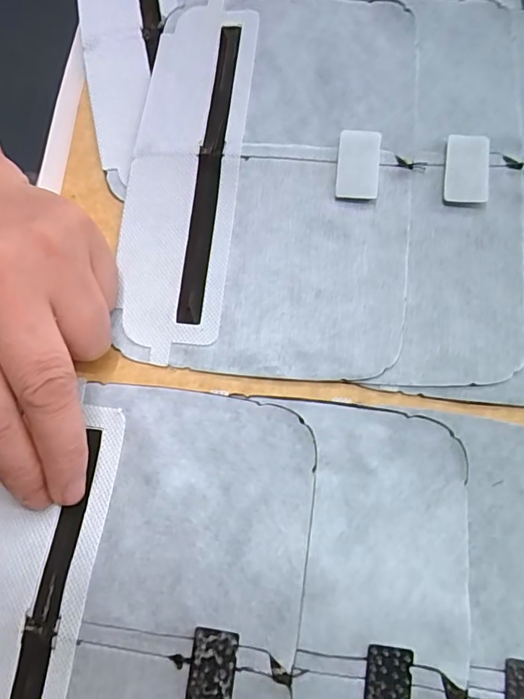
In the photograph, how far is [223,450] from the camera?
0.646 feet

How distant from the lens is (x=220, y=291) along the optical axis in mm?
214

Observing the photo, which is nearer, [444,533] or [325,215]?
[444,533]

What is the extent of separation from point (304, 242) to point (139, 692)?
187mm

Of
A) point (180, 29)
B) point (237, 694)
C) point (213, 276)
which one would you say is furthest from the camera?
point (180, 29)

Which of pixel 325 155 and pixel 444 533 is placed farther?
pixel 325 155

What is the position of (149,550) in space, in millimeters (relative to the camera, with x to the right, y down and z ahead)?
(-43, 77, 186)

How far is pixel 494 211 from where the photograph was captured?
221 mm

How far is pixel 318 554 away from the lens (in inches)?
7.20

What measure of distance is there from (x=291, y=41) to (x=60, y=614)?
27.7cm

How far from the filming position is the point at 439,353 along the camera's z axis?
205 millimetres

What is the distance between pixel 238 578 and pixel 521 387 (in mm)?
137

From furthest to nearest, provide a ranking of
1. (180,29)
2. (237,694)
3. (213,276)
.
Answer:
(180,29) > (213,276) > (237,694)

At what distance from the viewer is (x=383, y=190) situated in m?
0.22

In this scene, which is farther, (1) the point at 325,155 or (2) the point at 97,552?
(1) the point at 325,155

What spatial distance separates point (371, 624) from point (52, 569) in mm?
121

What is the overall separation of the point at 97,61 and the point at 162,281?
130 millimetres

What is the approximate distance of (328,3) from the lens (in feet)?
0.82

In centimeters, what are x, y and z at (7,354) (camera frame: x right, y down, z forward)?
(-8.6, 0.2, 16.3)

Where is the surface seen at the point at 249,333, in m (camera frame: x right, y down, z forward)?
(-0.005, -0.007, 0.210)

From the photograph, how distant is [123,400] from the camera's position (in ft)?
0.67

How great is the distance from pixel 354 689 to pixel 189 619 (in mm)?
63

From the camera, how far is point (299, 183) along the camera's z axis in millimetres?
226
